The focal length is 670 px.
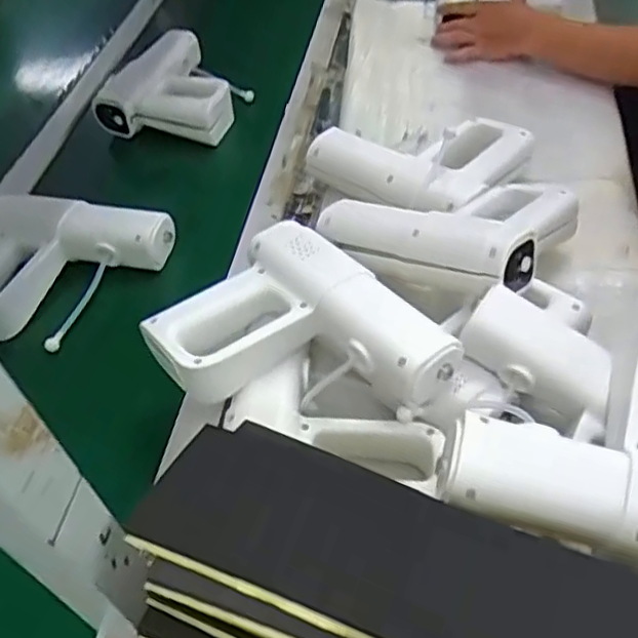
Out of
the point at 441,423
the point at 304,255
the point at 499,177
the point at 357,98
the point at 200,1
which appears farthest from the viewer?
the point at 200,1

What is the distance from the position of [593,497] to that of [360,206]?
374 millimetres

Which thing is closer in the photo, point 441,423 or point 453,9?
point 441,423

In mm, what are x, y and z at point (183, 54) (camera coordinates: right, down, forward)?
(-212, -412, 1040)

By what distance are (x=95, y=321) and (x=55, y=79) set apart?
6.519ft

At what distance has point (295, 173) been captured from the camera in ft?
2.79

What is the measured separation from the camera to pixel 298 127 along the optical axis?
91.8 centimetres

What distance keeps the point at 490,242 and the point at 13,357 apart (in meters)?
0.48

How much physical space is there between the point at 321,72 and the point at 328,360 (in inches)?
22.97

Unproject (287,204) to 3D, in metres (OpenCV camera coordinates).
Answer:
(-0.039, -0.142, 0.829)

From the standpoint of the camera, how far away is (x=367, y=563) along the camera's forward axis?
405 millimetres

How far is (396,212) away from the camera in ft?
2.16

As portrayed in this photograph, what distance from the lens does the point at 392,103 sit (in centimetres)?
97.7

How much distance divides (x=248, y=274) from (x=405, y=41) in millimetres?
718

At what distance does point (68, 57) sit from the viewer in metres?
2.50

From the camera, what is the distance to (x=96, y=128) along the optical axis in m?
0.95

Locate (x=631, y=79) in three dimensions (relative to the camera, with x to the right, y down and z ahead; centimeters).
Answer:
(45.0, -34.5, 96.0)

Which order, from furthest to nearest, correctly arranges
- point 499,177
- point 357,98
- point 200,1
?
point 200,1
point 357,98
point 499,177

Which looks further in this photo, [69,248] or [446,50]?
[446,50]

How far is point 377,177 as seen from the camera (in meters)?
0.75

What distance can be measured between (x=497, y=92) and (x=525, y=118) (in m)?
0.06

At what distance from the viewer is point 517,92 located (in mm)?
1043

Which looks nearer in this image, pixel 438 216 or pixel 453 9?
pixel 438 216
